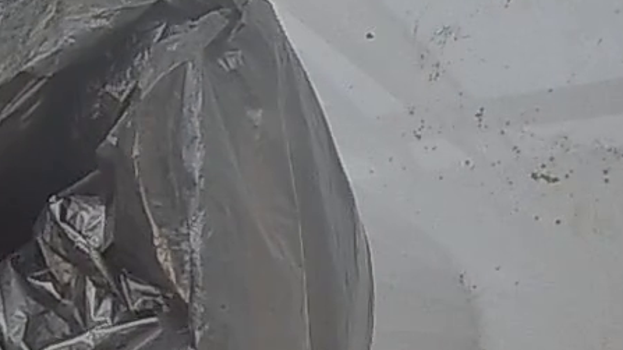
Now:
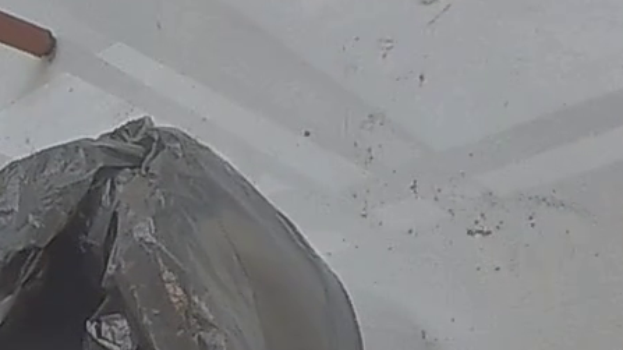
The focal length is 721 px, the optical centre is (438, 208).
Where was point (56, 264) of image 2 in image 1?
[52, 105]
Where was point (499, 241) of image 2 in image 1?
[565, 193]
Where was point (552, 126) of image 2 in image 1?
out of view
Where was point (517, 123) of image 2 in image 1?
[608, 66]
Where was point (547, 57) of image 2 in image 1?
out of view
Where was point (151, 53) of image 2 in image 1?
out of view
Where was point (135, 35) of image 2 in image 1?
out of view
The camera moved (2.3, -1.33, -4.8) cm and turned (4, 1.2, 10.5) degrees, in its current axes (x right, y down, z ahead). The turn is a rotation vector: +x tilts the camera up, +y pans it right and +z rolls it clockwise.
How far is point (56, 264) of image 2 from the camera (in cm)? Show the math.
Same point in image 1: (52, 105)
Lens distortion: too large to triangulate
Depth by eye: about 23.6 cm
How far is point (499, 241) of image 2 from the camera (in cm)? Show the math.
Same point in image 1: (565, 193)
Lens distortion: small
Corrected for the turn = (565, 193) rotated by (-4, -1.2, -10.5) degrees = (549, 222)
Shift in x = 549 - 499 = 50 px
Pixels from centre = 549 - 438 = 111 px
Depth = (focal length * move right - pixels from centre * move ahead) / shift = (721 * 2.3 - 111 * (-4.8)) / 50 = (1658.3 - (-532.8)) / 50 = 2191.1 / 50 = 43.8 cm
